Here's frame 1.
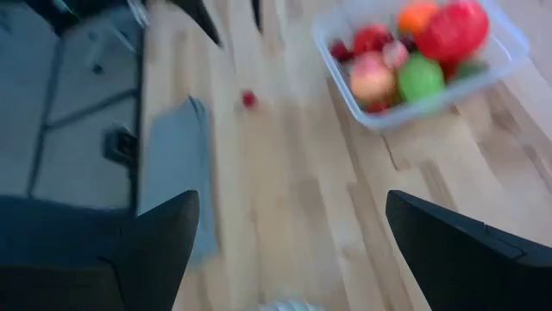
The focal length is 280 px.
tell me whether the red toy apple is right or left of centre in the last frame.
right
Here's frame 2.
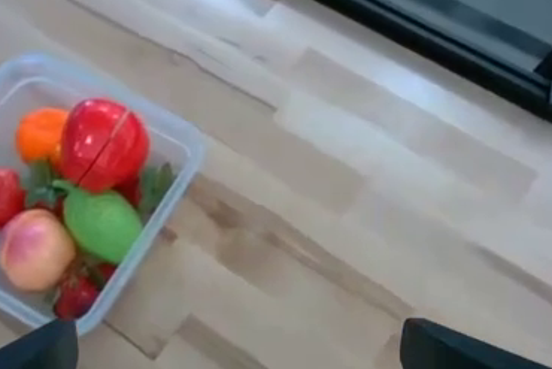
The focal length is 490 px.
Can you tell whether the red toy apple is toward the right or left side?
left
